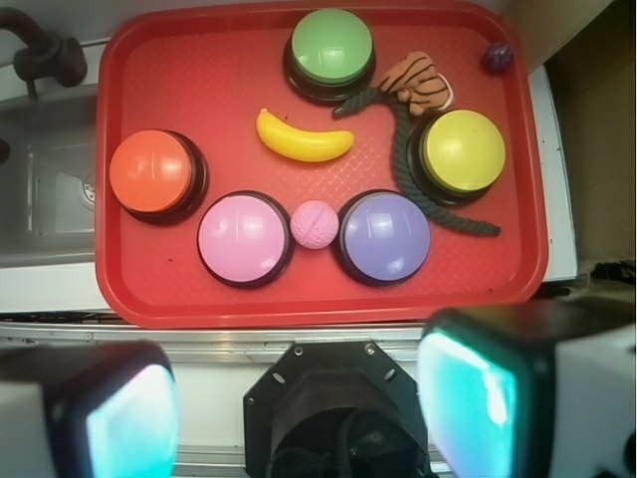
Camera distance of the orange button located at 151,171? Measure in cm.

Close to 27.9 centimeters.

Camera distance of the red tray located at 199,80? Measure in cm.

Close to 31.1 centimeters.

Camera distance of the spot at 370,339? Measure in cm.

Close to 29.2 centimeters.

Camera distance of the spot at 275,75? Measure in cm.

Close to 31.0 centimeters.

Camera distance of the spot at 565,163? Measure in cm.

Close to 31.0 centimeters.

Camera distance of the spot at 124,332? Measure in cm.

Close to 30.6 centimeters.

